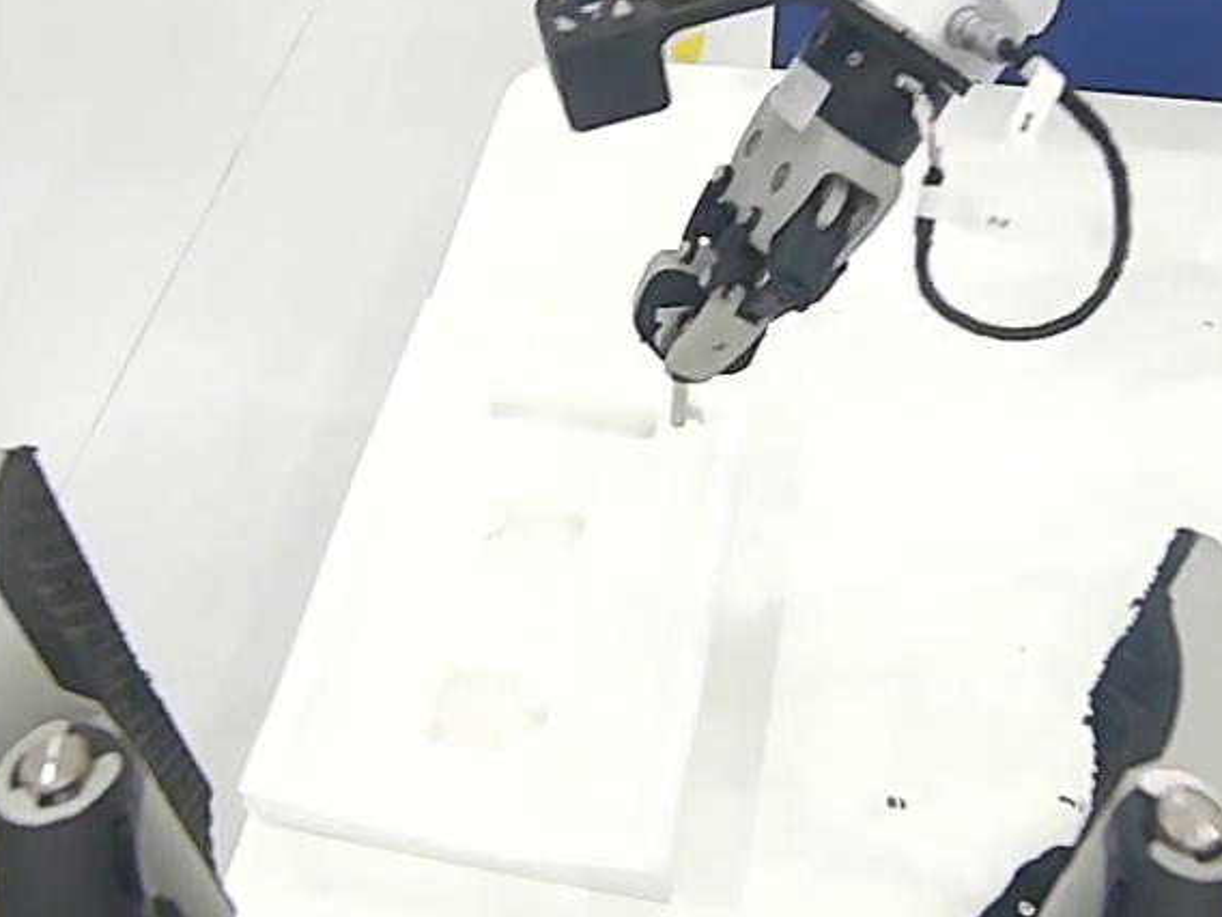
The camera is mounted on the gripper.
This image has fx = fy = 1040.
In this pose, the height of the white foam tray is 38 millimetres.
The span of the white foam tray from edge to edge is 200 millimetres.
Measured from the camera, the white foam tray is 506 millimetres away.
